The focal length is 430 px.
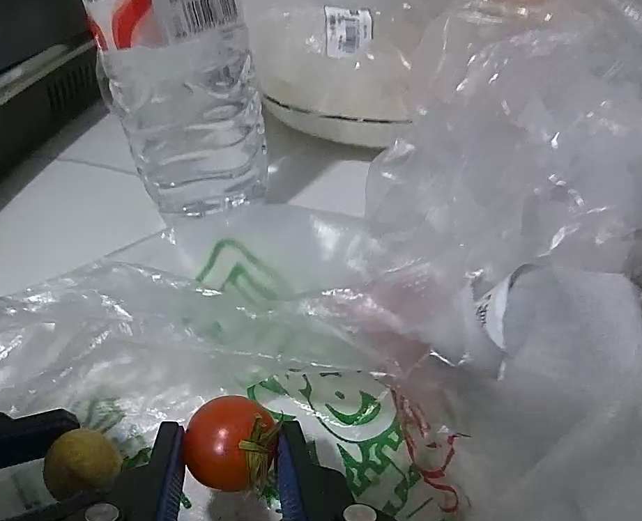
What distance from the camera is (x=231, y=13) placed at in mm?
160

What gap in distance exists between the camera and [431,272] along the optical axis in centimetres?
10.5

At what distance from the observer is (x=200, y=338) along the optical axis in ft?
0.50

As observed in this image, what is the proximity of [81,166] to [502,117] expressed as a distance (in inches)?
12.51

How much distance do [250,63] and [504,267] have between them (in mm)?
146

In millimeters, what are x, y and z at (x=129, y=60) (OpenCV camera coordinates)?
(-75, -88, 154)

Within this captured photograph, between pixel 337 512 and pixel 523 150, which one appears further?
pixel 523 150

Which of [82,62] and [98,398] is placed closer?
[98,398]

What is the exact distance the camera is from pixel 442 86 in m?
0.12

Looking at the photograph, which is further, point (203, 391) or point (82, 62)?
point (82, 62)

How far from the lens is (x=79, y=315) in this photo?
0.14 m

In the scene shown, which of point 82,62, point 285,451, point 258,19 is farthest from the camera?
point 82,62

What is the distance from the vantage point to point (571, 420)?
9.8cm

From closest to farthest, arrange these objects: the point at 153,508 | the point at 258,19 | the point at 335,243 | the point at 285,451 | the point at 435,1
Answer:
the point at 153,508 < the point at 285,451 < the point at 335,243 < the point at 435,1 < the point at 258,19

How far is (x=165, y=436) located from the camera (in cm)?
9.9

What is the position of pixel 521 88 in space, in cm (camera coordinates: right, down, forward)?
(5.7, -4.8, 10.3)

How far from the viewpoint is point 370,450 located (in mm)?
135

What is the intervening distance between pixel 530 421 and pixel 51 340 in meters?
0.17

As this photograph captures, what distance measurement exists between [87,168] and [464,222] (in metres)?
0.30

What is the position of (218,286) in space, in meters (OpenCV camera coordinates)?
(-0.037, 0.009, 0.153)

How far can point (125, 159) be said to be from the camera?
0.31 metres

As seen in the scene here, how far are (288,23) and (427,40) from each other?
0.15m

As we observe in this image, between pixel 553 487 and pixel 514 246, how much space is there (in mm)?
71
